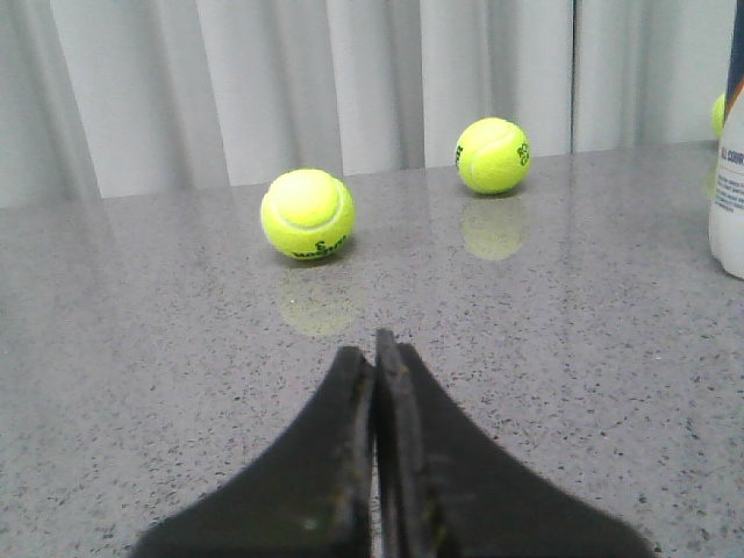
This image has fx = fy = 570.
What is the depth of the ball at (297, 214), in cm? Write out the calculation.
True size ≈ 6.9 cm
Edge pixels: (260, 214), (355, 214)
Apparent size = 355 - 260 = 95 px
Distance from the camera = focal length · true size / apparent size = 570 · 6.9 / 95 = 41.4 cm
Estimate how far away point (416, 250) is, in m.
0.44
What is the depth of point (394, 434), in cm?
9.2
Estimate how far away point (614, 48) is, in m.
0.60
